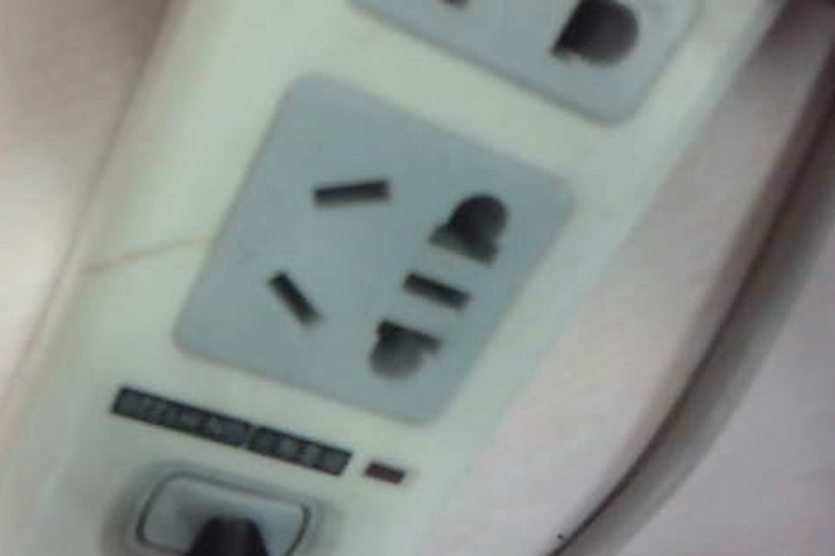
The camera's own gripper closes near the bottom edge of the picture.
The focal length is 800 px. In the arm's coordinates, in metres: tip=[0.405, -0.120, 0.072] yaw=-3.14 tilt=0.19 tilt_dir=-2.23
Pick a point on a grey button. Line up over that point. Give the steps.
Grey button: at (185, 500)
Spot straight below the gripper: (230, 513)
Offset right in the picture ≈ -0.006 m
Offset up in the picture ≈ 0.003 m
Picture right, in the arm's axes = (cos(yaw), sin(yaw)) = (cos(-3.14), sin(-3.14)) = (-1.000, -0.002)
Picture up, in the arm's axes = (-sin(yaw), cos(yaw)) = (0.002, -1.000)
Move = offset right * picture right + offset up * picture up = -0.006 * (-1.000, -0.002) + 0.003 * (0.002, -1.000) = (0.006, -0.003) m
New position = tip + move = (0.405, -0.120) + (0.006, -0.003) = (0.411, -0.123) m
Length of the move = sqrt(0.006^2 + (-0.003)^2) = 0.007 m
Already lined up (within 0.02 m)? 0.007 < 0.02, so yes
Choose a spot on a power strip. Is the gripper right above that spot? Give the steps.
Power strip: at (445, 52)
Spot straight below the gripper: (230, 513)
Offset right in the picture ≈ 0.021 m
Offset up in the picture ≈ 0.057 m
Picture right, in the arm's axes = (cos(yaw), sin(yaw)) = (cos(-3.14), sin(-3.14)) = (-1.000, -0.002)
Picture up, in the arm's axes = (-sin(yaw), cos(yaw)) = (0.002, -1.000)
Move = offset right * picture right + offset up * picture up = 0.021 * (-1.000, -0.002) + 0.057 * (0.002, -1.000) = (-0.021, -0.057) m
New position = tip + move = (0.405, -0.120) + (-0.021, -0.057) = (0.384, -0.177) m
Length of the move = sqrt((-0.021)^2 + (-0.057)^2) = 0.061 m
Lined up (within 0.02 m)? 0.061 >= 0.02, so no
